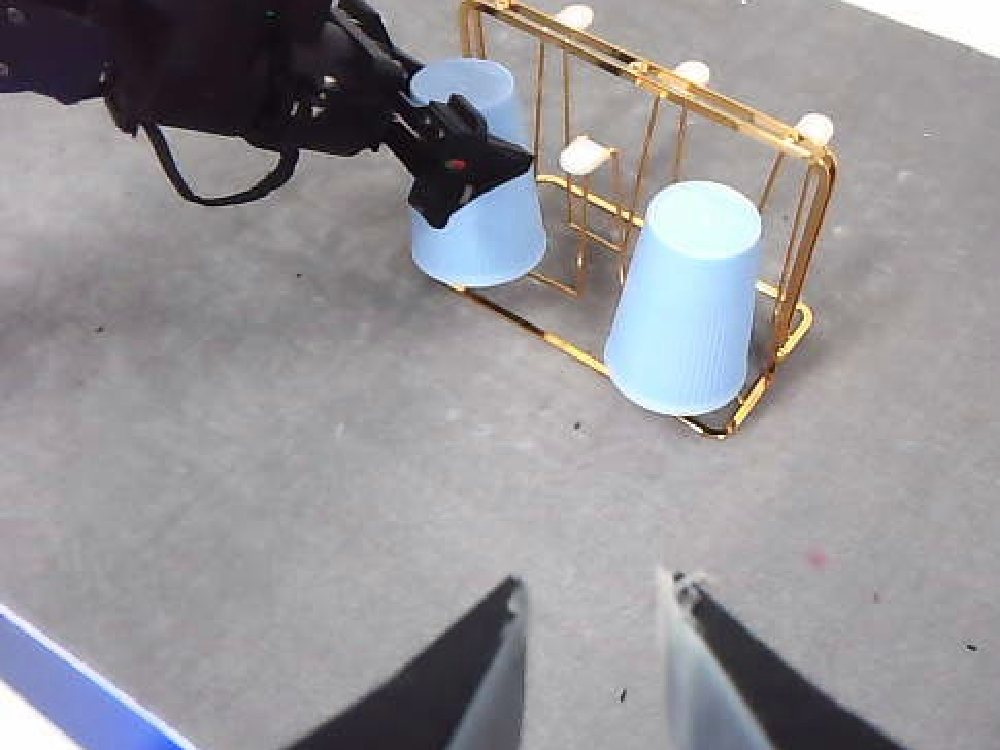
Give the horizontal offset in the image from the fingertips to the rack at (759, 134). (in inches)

Right: 2.9 inches.

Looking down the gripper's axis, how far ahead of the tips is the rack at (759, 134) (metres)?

0.353 metres.

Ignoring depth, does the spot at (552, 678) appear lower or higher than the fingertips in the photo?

Lower.

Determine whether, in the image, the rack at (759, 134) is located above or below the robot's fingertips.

Above.

